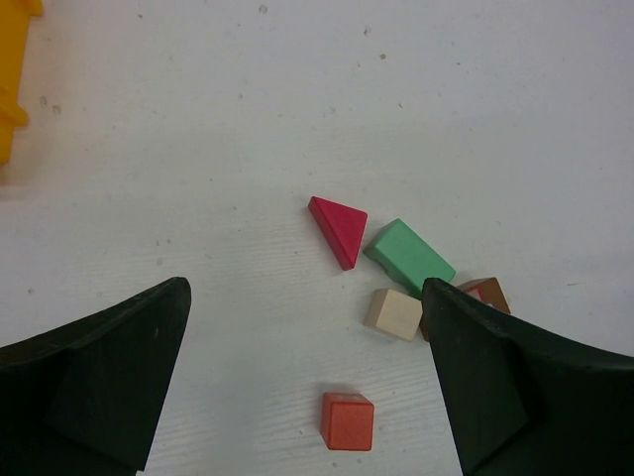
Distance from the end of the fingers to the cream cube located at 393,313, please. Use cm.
13.8 centimeters

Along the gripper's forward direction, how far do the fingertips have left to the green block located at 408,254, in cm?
9.9 centimeters

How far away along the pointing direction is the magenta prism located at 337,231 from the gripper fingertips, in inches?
4.2 inches

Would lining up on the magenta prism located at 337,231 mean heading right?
yes

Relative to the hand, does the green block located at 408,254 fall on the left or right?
right

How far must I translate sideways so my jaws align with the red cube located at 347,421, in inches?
0.9 inches right

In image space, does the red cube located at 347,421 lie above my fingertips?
no

